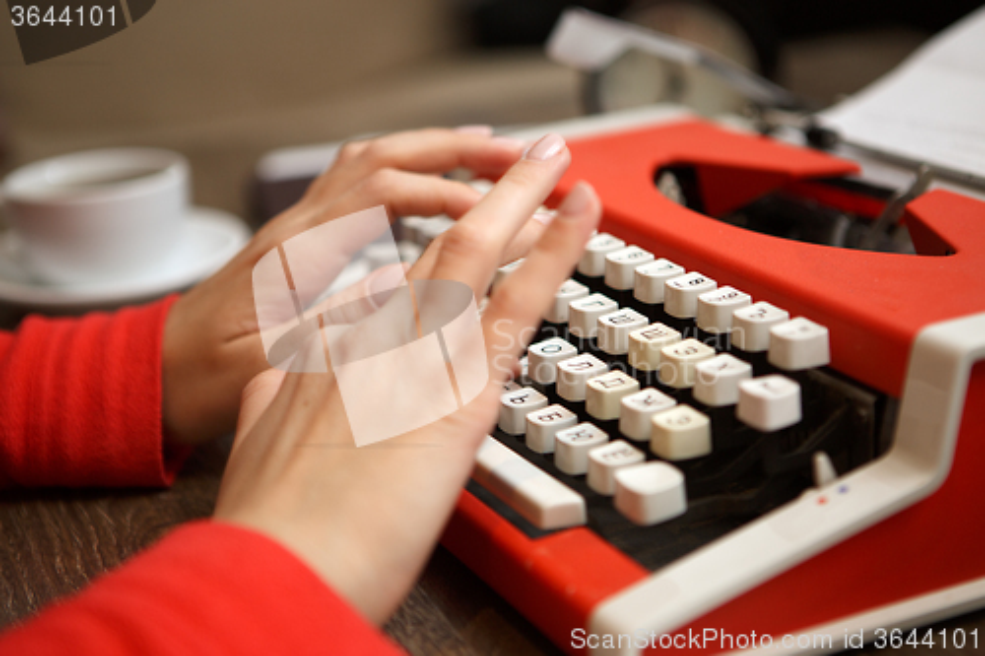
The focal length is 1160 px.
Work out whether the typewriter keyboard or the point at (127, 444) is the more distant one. the point at (127, 444)
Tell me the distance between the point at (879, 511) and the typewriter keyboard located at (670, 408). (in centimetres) about 6.6 cm
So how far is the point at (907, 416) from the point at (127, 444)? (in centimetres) about 25.9 cm
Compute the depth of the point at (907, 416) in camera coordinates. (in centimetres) about 33.0 cm
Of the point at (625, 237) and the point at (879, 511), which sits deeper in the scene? the point at (625, 237)
